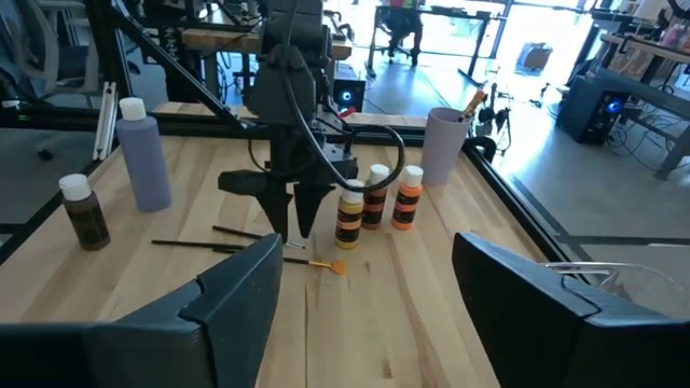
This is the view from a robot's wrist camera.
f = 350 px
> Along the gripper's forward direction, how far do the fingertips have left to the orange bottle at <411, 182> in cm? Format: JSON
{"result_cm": 37.8}
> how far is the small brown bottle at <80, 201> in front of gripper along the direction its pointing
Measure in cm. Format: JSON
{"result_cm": 28.2}
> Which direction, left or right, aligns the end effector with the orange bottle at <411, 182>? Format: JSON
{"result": "right"}
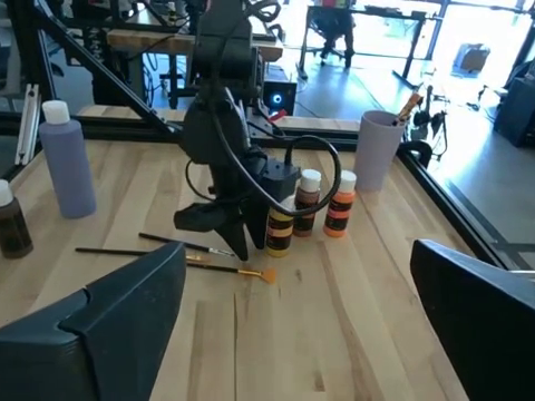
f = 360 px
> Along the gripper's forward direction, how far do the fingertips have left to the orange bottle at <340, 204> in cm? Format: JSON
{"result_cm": 38.1}
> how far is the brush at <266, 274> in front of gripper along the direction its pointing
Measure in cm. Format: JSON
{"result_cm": 30.4}
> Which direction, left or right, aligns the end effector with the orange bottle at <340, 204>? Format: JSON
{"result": "right"}
